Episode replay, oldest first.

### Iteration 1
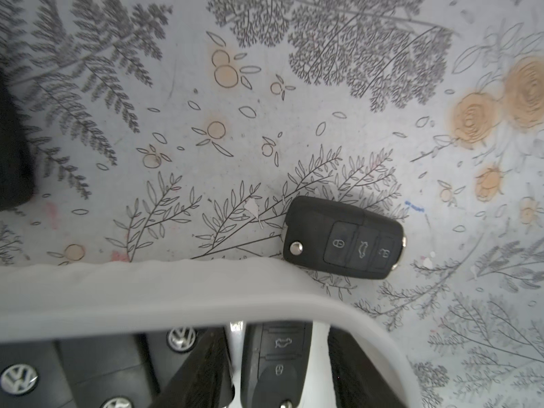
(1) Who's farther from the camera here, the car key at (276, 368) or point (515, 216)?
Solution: point (515, 216)
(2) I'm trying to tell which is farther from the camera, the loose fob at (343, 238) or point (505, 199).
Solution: point (505, 199)
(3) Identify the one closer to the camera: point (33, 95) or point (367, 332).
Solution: point (367, 332)

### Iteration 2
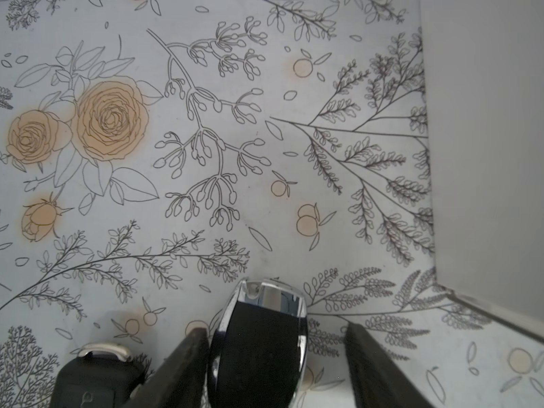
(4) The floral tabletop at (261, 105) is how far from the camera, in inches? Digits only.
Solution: 4.3
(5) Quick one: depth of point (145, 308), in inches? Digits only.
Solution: 4.1
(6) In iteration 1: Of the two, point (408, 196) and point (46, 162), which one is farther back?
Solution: point (408, 196)

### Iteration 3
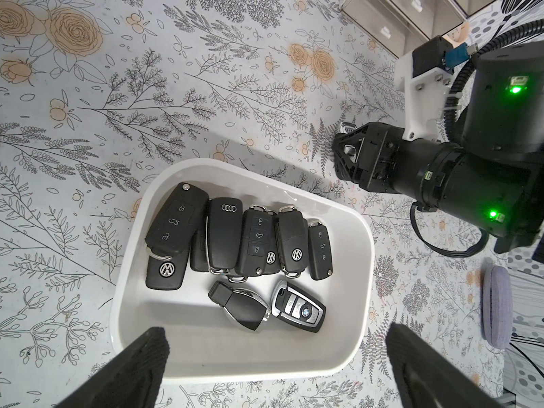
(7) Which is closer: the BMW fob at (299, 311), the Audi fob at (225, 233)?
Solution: Audi fob
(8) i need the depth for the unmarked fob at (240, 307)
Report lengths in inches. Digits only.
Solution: 9.7
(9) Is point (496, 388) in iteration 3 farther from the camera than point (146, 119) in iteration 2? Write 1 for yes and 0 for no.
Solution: 1
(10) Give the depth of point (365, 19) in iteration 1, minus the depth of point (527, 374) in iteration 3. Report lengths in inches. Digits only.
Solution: -17.4
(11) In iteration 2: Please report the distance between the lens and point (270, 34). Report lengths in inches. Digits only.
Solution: 4.4
